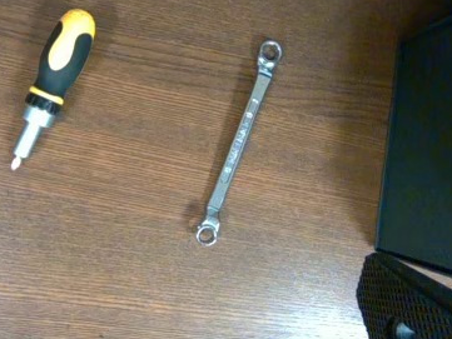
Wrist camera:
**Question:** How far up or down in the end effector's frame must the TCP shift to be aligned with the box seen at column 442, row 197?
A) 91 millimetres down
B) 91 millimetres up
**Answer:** A

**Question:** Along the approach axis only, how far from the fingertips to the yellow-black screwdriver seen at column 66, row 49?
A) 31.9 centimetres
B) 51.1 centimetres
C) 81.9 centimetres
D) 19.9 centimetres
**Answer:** D

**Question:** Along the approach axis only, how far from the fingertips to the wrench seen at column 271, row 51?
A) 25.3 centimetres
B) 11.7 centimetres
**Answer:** A

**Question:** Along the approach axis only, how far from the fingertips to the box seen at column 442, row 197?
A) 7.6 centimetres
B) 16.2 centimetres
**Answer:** B

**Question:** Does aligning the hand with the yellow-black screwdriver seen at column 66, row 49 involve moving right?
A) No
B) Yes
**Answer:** A

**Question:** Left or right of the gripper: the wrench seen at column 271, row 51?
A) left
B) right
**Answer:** B

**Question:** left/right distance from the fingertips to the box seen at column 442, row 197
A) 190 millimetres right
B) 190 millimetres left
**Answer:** A

